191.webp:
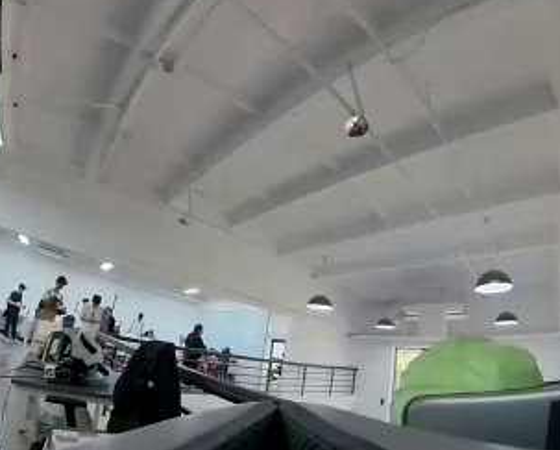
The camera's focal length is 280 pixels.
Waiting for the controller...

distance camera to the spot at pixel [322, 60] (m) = 2.5
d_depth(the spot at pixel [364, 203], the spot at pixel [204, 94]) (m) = 1.6
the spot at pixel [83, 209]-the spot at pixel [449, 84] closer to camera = spot at pixel [449, 84]
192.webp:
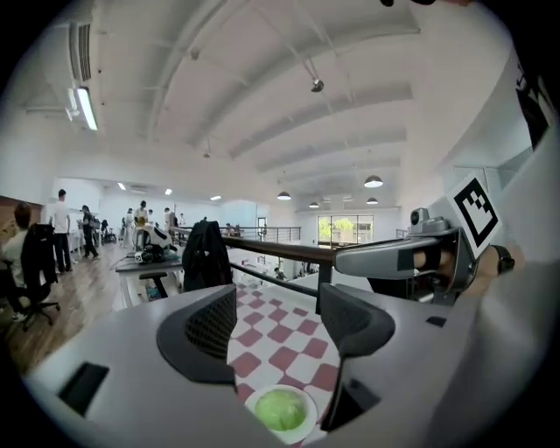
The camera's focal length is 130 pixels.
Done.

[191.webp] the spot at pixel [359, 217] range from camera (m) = 5.1
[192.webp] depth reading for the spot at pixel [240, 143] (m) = 4.0
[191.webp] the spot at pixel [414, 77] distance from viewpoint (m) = 2.6
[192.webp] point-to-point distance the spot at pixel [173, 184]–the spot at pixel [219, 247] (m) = 4.1
